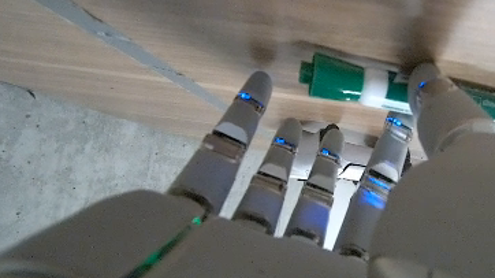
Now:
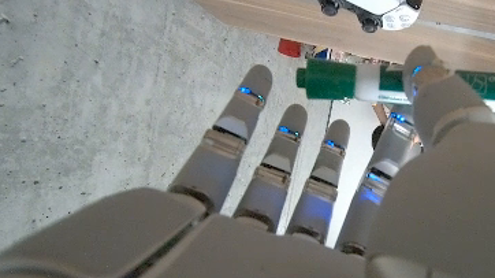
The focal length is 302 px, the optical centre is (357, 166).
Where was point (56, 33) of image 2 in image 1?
[39, 221]
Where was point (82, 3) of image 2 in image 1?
[67, 181]
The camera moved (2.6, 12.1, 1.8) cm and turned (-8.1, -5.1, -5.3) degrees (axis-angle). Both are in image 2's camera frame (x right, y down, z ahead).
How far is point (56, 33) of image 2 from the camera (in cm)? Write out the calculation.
In image 1: (39, 221)
Lens distortion: small, but non-square pixels can throw off triangulation
Estimated depth: about 36.5 cm
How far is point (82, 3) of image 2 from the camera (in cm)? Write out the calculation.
In image 1: (67, 181)
Lens distortion: small, but non-square pixels can throw off triangulation
Estimated depth: about 38.7 cm
